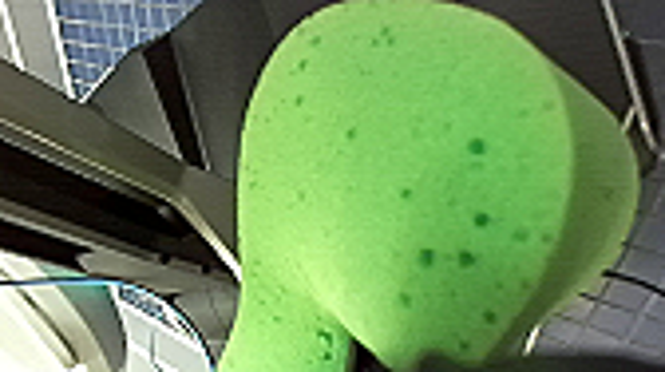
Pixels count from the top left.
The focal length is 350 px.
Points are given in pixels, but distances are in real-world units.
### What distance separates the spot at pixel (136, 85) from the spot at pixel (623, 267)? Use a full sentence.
The real-world distance between the spot at pixel (136, 85) and the spot at pixel (623, 267) is approximately 72.3 cm.

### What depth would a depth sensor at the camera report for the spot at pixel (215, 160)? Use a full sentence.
The depth of the spot at pixel (215, 160) is 45.5 cm.

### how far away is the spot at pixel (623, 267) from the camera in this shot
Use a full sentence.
The camera sees the spot at pixel (623, 267) at a depth of 49.6 cm.

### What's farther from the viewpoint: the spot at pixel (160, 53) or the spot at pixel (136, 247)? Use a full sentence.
Comparing the spot at pixel (160, 53) with the spot at pixel (136, 247), the object at greater depth is the spot at pixel (160, 53).

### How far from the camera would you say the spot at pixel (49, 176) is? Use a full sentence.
The photo places the spot at pixel (49, 176) at a depth of 22.6 cm.

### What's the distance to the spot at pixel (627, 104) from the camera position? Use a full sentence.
The distance between the camera and the spot at pixel (627, 104) comes out to 22.1 cm.

